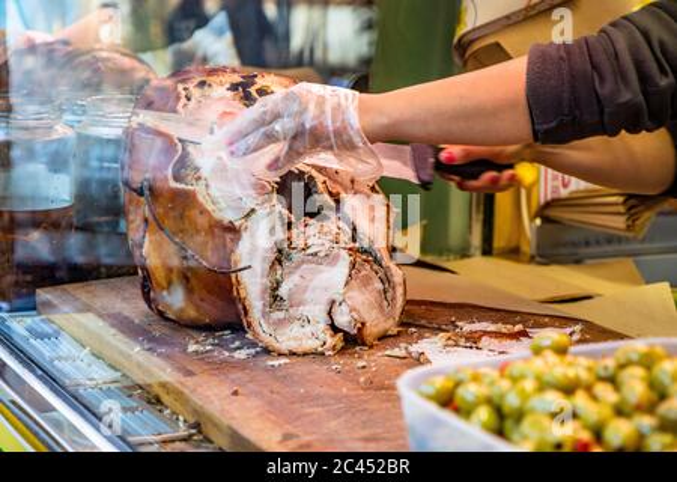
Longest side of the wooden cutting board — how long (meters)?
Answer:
0.49 m
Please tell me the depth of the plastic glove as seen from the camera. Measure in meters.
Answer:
1.31 m
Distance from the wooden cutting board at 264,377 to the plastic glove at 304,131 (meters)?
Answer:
0.21 m
